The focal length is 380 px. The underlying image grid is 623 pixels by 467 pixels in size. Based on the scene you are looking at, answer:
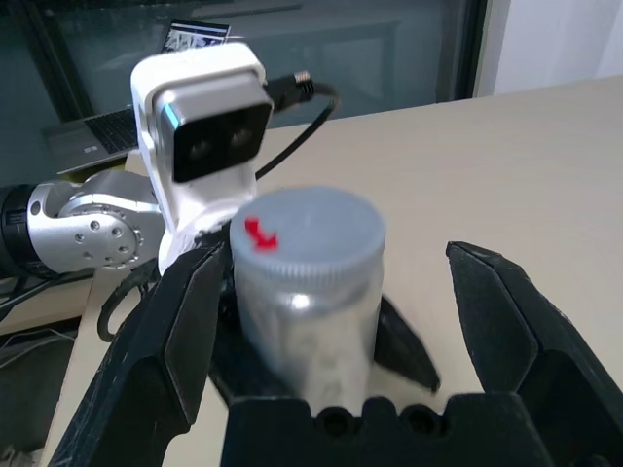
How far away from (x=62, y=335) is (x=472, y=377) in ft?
4.70

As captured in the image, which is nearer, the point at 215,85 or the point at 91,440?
the point at 91,440

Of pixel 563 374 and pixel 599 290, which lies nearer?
pixel 563 374

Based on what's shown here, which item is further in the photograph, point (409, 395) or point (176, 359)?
point (409, 395)

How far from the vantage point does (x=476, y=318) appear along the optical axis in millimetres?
101

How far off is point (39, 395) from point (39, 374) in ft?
0.28

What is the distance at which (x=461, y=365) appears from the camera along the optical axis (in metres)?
0.28

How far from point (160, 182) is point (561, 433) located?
0.17 metres

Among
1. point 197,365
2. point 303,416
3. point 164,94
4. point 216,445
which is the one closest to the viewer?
point 303,416

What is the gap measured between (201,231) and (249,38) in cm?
112.9

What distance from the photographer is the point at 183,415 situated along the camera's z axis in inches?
3.27

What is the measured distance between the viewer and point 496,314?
0.299 feet

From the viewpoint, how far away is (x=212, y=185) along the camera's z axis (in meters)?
0.19

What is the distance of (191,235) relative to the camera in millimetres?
191

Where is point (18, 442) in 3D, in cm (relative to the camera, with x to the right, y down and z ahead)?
(-76.8, 56.6, 104.1)

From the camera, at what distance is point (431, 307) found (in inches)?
12.91

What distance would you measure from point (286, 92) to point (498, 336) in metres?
0.15

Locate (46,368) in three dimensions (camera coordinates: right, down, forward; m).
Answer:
(-0.825, 0.434, 1.231)

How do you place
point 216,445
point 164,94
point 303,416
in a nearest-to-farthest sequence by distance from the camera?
point 303,416
point 164,94
point 216,445

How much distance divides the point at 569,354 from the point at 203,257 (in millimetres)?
89

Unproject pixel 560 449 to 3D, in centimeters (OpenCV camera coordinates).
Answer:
(4.9, 4.1, 7.2)

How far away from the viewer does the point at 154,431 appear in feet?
0.25

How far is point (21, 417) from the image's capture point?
1097 mm
